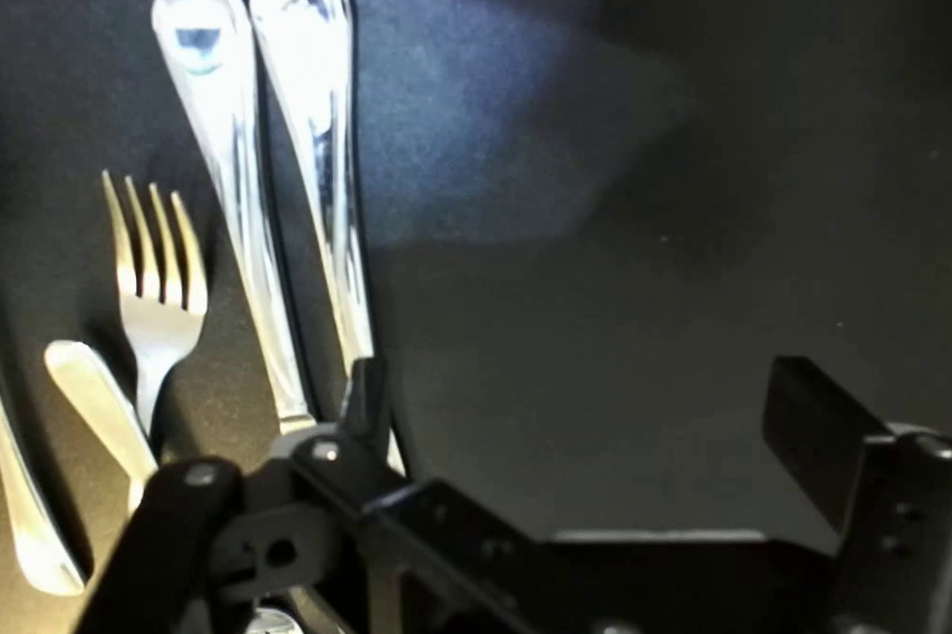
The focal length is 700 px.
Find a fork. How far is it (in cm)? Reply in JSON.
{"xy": [163, 300], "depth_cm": 20.0}
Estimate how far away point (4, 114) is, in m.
0.179
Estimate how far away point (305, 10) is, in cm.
16.0
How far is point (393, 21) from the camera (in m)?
0.163
